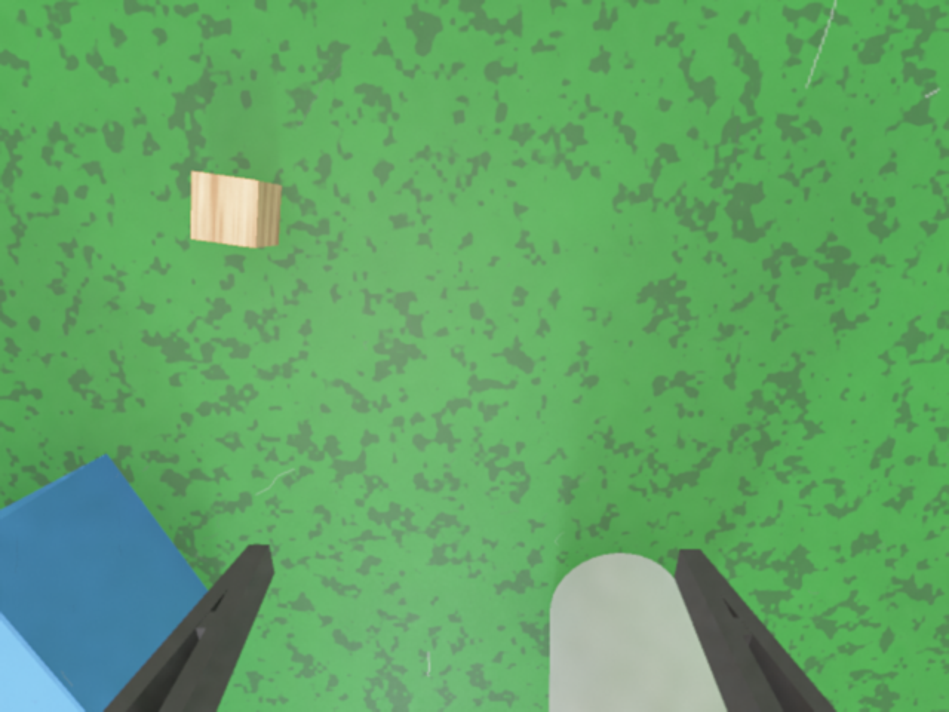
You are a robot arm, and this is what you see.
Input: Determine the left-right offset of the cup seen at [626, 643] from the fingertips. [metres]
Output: Best guess: 0.052m to the right.
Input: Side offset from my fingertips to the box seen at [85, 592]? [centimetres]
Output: For the box seen at [85, 592]: 14.1cm to the left.
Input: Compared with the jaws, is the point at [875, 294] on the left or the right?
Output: Right, as far as I can tell.
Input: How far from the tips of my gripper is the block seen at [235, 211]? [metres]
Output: Distance is 0.143m.
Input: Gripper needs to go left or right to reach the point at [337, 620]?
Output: Pretty sure it's left.
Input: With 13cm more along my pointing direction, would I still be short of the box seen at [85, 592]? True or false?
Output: False
